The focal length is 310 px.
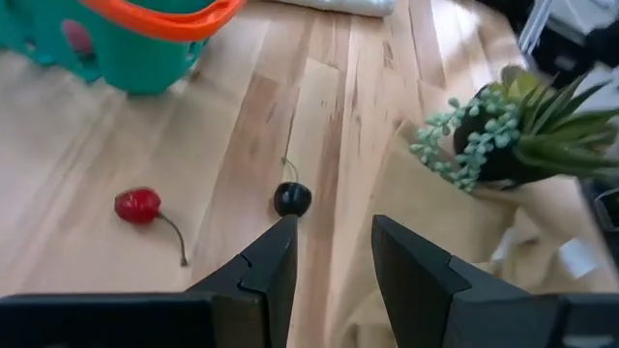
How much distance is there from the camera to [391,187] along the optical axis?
0.26 meters

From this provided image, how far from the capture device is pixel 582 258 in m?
0.26

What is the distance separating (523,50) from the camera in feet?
1.75

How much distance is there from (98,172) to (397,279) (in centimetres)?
18.4

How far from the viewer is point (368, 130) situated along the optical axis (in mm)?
292

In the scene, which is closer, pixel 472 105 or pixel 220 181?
pixel 220 181

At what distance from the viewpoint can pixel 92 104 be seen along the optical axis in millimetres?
205

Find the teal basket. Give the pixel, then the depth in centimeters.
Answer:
[126, 43], 16.9 centimeters

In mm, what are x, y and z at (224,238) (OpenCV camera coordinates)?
(-54, 38, 194)

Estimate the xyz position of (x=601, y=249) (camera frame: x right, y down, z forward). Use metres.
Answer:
(0.305, 0.077, 0.327)

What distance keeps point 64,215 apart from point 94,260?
0.03 meters

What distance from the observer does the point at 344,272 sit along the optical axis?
8.43 inches

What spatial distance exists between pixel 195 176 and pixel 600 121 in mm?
291

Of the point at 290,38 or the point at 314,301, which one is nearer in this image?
the point at 314,301

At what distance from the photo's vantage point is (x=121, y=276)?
0.539ft

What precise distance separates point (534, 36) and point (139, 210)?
65.8cm

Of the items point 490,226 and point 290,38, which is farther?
point 290,38

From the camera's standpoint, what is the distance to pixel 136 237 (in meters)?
0.18
